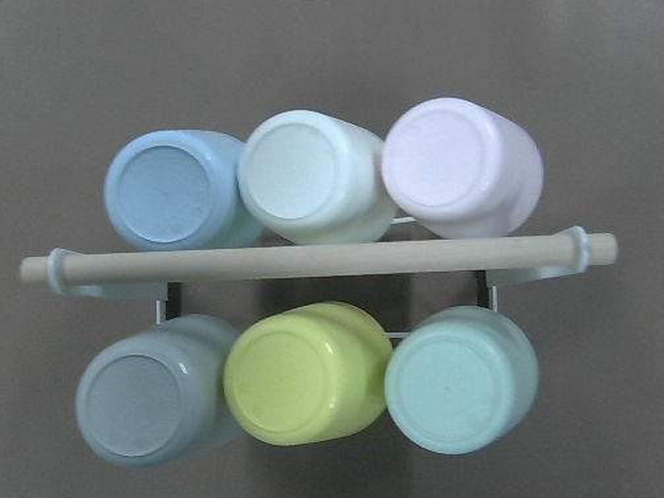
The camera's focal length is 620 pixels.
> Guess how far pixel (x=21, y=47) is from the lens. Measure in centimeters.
44.9 cm.
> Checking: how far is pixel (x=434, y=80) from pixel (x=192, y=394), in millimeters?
292 mm.
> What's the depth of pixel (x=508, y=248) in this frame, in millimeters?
250 mm.
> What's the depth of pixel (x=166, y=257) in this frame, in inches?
10.2 in.
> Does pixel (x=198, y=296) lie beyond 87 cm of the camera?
No.
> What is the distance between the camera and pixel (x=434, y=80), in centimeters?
44.5 cm.
